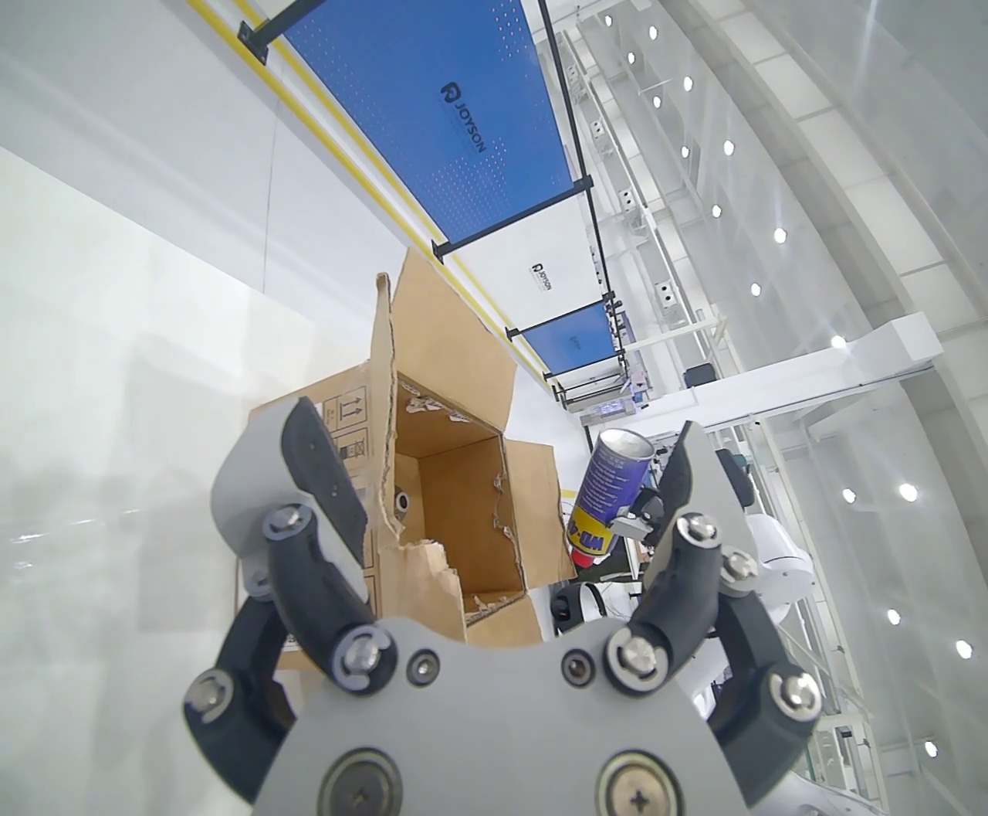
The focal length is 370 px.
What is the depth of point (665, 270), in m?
7.742
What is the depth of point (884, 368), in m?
5.152
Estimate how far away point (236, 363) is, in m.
0.376
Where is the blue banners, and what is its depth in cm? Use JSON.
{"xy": [432, 101], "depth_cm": 171.3}
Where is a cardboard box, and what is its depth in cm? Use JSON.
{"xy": [338, 409], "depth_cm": 32.2}
